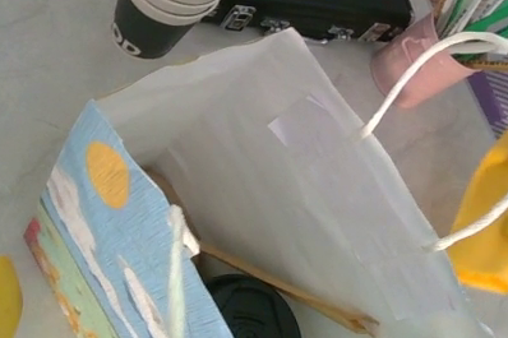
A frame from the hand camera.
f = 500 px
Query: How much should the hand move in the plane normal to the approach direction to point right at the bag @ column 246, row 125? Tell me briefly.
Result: The gripper should go 0.013 meters left and 0.082 meters down.
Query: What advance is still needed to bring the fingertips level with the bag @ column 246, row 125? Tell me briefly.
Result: Roughly 0.204 meters ahead of the tips.
